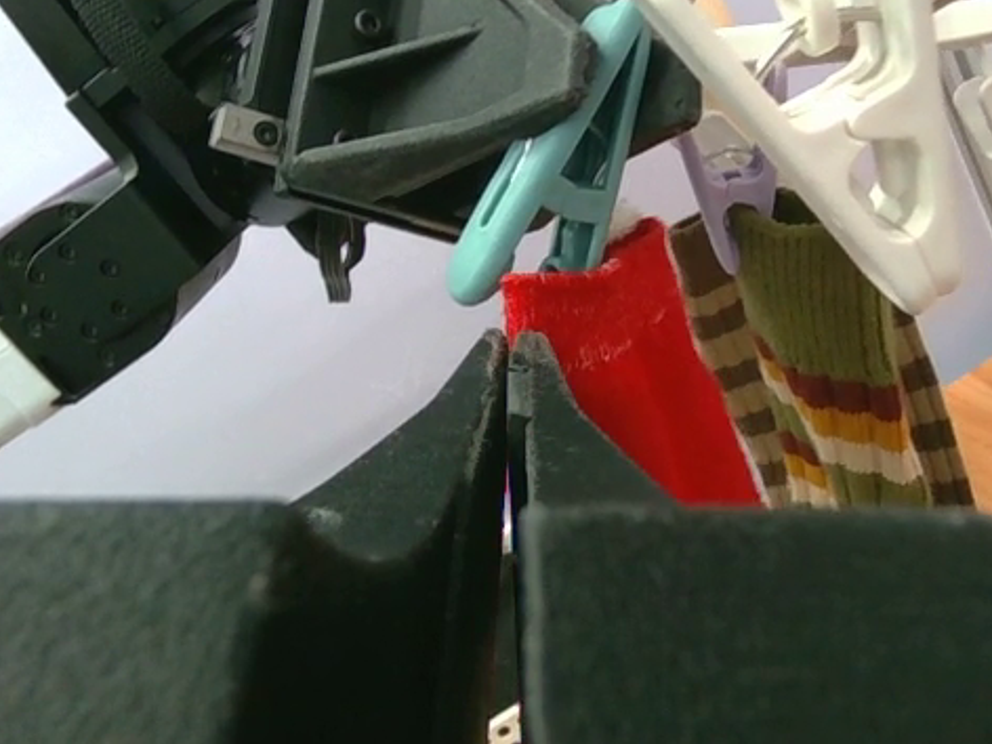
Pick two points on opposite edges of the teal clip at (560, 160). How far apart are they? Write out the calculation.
Actual size ≈ 1.9 cm
Opposite edges: (523, 139), (616, 192)
Apparent size = √((616 - 523)² + (192 - 139)²) = 107 px
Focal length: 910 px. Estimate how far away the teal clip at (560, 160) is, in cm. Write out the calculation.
Distance from the camera = focal length × actual size / apparent size = 910 × 1.9 / 107 = 16.2 cm
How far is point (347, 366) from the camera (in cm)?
72.8
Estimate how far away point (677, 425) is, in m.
0.152
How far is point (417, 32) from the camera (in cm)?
20.0
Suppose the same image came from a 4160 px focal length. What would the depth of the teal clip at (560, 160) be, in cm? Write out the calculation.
Distance from the camera = focal length × actual size / apparent size = 4160 × 1.9 / 107 = 73.9 cm
